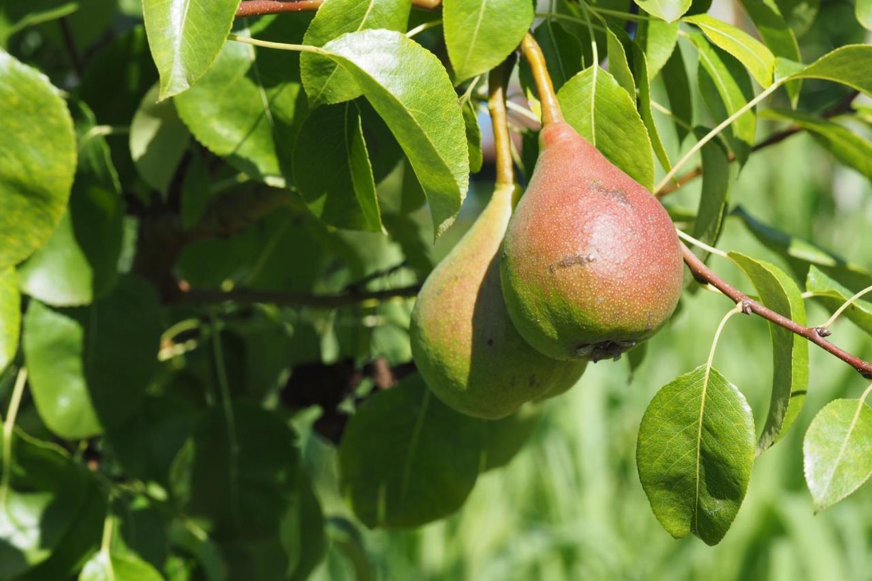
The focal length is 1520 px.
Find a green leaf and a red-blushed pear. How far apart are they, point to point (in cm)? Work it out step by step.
Green leaf: pixel (413, 111), depth ≈ 50.4 cm
Red-blushed pear: pixel (587, 250), depth ≈ 49.9 cm
Offset across the image ≈ 7.4 cm
Depth offset = 50.4 - 49.9 = 0.5 cm
Total distance = √(offset across the image² + depth offset²) = √(7.4² + 0.5²) = 7.4 cm
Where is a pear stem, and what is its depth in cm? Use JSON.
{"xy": [501, 126], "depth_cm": 56.8}
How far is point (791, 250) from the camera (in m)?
0.71
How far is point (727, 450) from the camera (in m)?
0.52
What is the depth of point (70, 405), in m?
0.72
